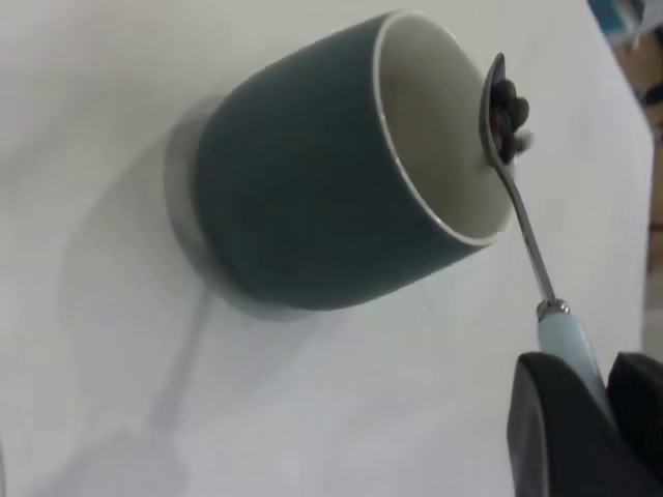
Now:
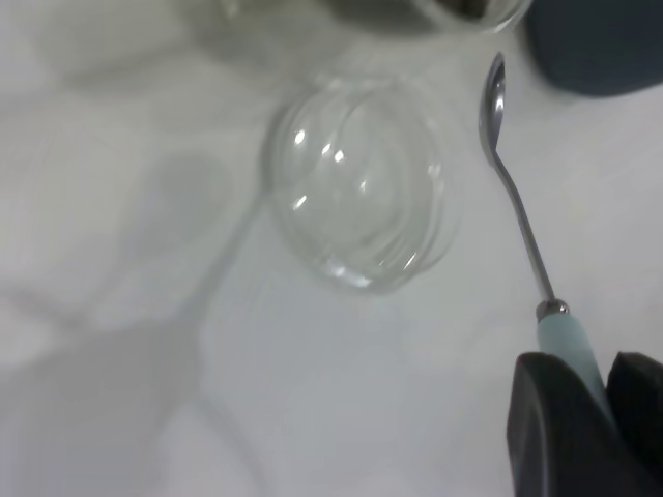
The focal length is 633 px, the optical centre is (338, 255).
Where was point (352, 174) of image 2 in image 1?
out of view
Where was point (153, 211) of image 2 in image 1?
out of view
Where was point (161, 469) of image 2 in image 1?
out of view
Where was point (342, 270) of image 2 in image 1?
out of view
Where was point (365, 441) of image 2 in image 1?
out of view
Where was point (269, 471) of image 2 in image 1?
out of view
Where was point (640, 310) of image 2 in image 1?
[500, 475]
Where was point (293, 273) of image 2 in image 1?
out of view
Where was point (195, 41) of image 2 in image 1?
out of view
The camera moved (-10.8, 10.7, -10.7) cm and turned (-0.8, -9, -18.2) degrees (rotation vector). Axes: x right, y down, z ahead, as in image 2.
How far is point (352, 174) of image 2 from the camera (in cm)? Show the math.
Match in image 1: out of view, so can't triangulate
Estimated depth ≈ 26.2 cm
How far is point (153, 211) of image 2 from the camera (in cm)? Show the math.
Match in image 1: out of view, so can't triangulate
Estimated depth ≈ 20.7 cm
